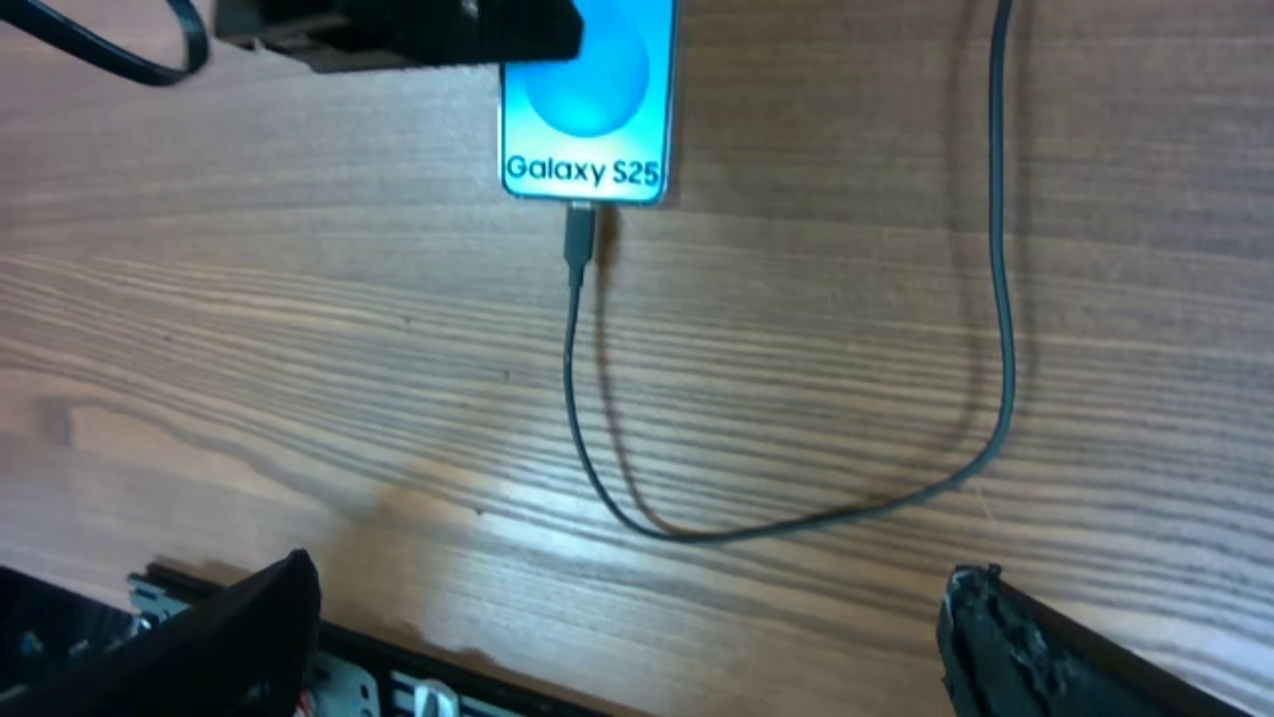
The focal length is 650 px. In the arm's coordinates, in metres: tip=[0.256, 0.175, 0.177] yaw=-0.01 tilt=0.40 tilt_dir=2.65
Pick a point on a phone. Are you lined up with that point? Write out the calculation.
Phone: pixel (586, 118)
Spot straight below the gripper: (794, 338)
Gap right in the picture ≈ -0.089 m
Gap up in the picture ≈ 0.088 m
Picture right, in the arm's axes = (cos(yaw), sin(yaw)) = (cos(-0.01), sin(-0.01)) = (1.000, -0.010)
Picture up, in the arm's axes = (-sin(yaw), cos(yaw)) = (0.010, 1.000)
Move = gap right × picture right + gap up × picture up = -0.089 × (1.000, -0.010) + 0.088 × (0.010, 1.000) = (-0.088, 0.089) m
New position = tip + move = (0.256, 0.175) + (-0.088, 0.089) = (0.168, 0.264) m
Distance to move = √((-0.088)² + 0.089²) = 0.125 m
Lined up (within 0.02 m)? 0.125 ≥ 0.02, so no
